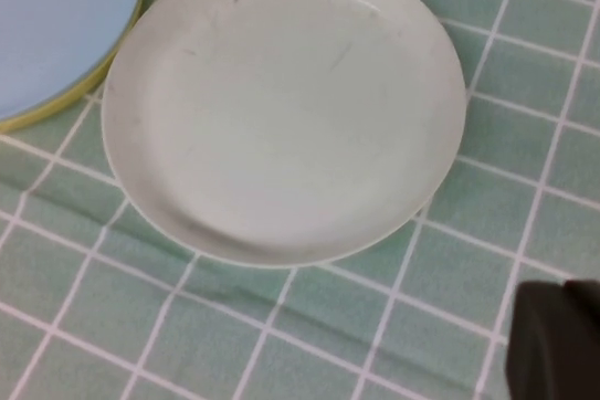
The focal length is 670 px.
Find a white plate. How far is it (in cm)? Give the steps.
Position in the image: (285, 101)
Edge pixels: (103, 109), (464, 109)
Apparent span = 464 - 103 = 361 px
Real span ~ 19.0 cm
Distance from the camera = focal length * real span / apparent span = 670 * 19.0 / 361 = 35.3 cm
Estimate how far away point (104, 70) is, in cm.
37.7
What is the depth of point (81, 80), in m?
0.37
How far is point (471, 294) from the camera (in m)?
0.32
